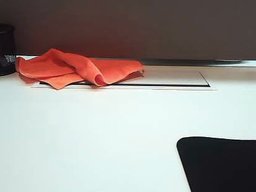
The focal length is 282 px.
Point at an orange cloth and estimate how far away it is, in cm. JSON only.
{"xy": [79, 67], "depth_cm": 63.4}
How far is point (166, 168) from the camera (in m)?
0.37
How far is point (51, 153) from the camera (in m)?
0.39
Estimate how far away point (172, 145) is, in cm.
42.1
